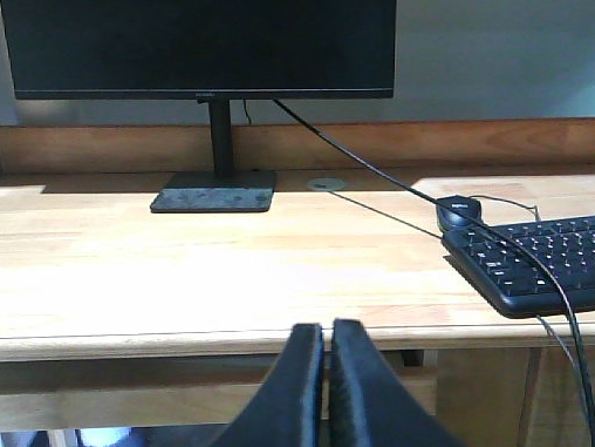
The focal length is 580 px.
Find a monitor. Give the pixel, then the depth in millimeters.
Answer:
[195,27], 806 millimeters

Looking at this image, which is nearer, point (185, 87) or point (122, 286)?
point (122, 286)

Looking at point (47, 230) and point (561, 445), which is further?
point (47, 230)

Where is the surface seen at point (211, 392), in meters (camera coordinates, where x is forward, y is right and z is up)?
(0.587, -0.085, -0.168)

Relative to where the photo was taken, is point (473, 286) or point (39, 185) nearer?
point (473, 286)

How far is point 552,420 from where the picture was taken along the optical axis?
60.4cm

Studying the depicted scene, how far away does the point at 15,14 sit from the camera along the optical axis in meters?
0.80

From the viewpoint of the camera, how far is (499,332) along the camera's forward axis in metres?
0.55

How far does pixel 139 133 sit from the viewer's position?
100.7 centimetres

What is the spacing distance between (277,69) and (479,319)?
0.46 meters

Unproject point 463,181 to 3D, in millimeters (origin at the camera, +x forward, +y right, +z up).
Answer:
(946, 275, 70)

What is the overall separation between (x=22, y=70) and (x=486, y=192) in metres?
0.70

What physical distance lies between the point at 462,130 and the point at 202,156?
1.504 ft

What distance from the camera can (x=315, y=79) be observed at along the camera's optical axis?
834 millimetres

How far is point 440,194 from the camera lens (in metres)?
0.90

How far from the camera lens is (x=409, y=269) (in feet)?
2.17

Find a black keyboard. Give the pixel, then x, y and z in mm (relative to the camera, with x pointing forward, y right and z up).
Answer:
[583,256], at (617, 310, -36)

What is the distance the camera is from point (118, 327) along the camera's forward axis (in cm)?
56.5

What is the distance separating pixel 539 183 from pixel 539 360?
435 mm
